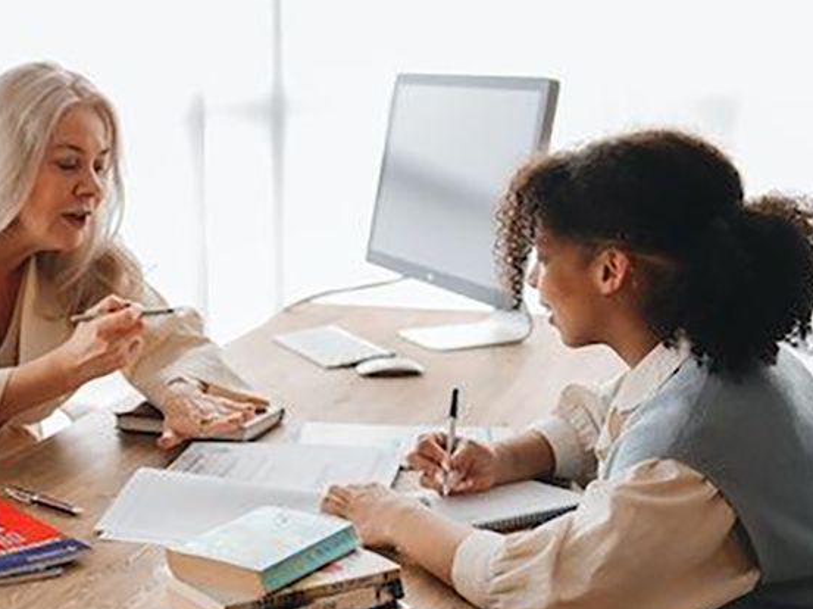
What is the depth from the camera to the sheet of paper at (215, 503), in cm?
162.8
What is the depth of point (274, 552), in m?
1.28
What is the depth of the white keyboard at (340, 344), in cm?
249.0
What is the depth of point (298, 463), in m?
1.81
